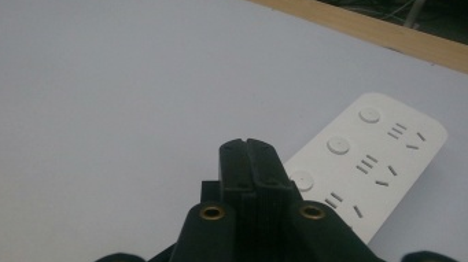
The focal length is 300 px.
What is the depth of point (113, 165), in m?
0.241
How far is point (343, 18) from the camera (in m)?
0.394
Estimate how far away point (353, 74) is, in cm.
29.9
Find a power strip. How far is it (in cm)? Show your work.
Location: (354, 169)
Opposite edges: (326, 126), (408, 189)
Apparent size = √((408 - 326)² + (189 - 126)²) = 103 px
True size ≈ 6.5 cm
Depth = focal length · true size / apparent size = 300 · 6.5 / 103 = 18.9 cm
